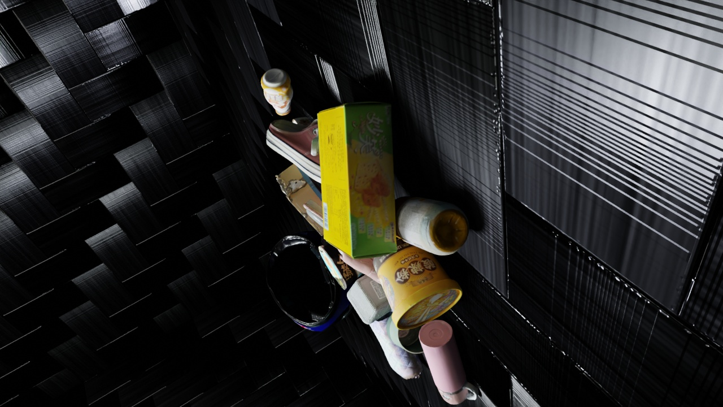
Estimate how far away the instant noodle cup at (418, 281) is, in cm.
83.7
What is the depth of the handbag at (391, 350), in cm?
139.6
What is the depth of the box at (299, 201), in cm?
109.9
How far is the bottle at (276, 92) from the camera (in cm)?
112.5
